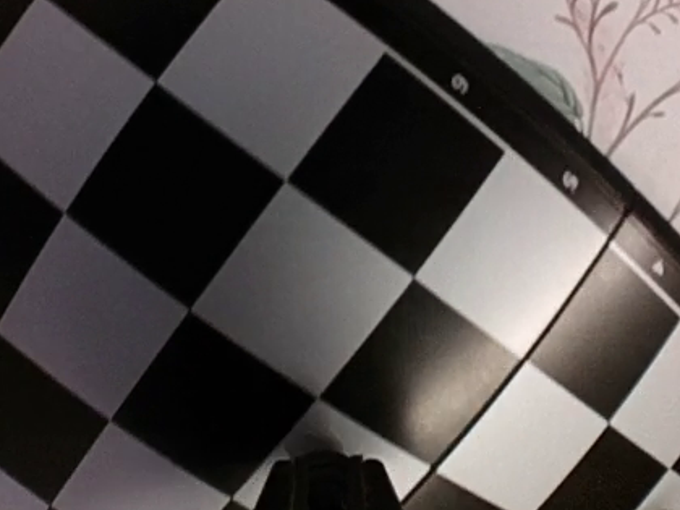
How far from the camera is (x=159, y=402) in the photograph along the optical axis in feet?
0.35

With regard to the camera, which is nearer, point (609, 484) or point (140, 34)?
point (140, 34)

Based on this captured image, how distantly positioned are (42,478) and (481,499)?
0.10 m

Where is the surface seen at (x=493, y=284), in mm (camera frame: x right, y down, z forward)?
(32, 6, 111)

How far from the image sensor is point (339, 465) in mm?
107

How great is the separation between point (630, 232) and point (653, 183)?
27mm

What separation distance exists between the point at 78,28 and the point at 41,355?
68 mm

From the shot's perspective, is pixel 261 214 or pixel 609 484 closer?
pixel 261 214

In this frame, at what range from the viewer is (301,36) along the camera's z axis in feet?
0.32

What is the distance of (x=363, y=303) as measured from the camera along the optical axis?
0.357 ft

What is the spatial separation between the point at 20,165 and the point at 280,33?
0.06m

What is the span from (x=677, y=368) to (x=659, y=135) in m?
0.06

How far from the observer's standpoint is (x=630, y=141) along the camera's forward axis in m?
0.13

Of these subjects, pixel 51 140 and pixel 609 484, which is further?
pixel 609 484

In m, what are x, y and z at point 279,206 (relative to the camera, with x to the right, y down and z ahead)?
(-0.011, -0.009, 0.104)

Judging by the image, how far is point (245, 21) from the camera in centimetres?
9.7

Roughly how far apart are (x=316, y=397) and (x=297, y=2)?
7.9 centimetres

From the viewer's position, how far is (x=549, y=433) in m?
0.12

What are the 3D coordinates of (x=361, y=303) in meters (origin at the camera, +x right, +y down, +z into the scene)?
(0.004, 0.010, 0.109)

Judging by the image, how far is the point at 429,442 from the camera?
11.6 centimetres

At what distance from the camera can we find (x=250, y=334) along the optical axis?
0.353 ft
